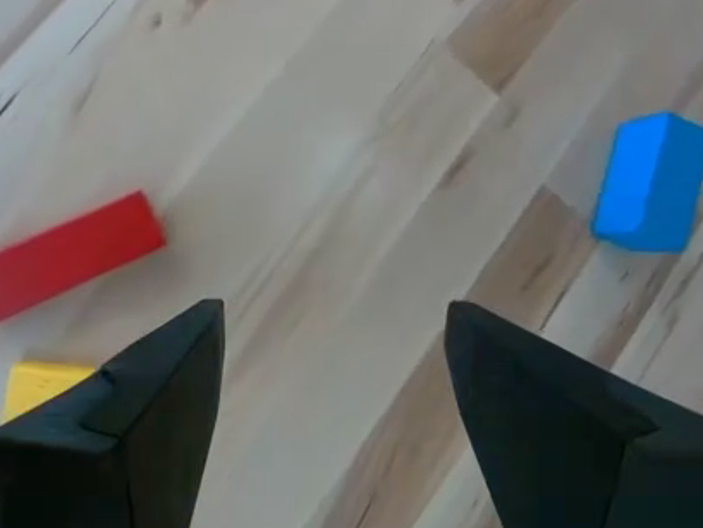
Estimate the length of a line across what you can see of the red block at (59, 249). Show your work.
True size ≈ 2.5 cm
Edges: (50, 228), (75, 286)
Apparent size = √((75 − 50)² + (286 − 228)²) = 63 px
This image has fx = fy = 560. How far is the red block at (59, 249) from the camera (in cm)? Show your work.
Depth = focal length × true size / apparent size = 560 × 2.5 / 63 = 22.2 cm
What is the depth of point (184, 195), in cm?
24.2
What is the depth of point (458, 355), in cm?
10.1
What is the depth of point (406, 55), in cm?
26.6
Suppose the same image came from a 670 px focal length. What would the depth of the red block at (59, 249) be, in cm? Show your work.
Depth = focal length × true size / apparent size = 670 × 2.5 / 63 = 26.6 cm
